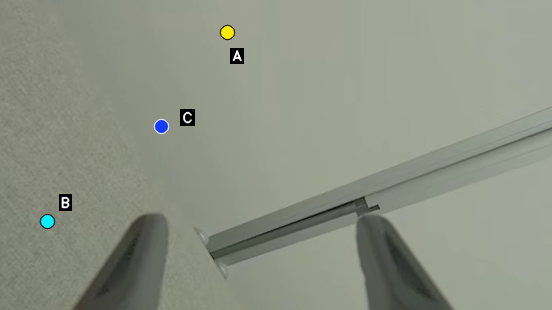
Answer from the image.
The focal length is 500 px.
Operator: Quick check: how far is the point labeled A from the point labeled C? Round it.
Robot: 0.16 m
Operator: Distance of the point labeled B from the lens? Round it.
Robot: 0.26 m
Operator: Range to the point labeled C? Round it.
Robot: 0.72 m
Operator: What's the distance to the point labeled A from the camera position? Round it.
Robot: 0.66 m
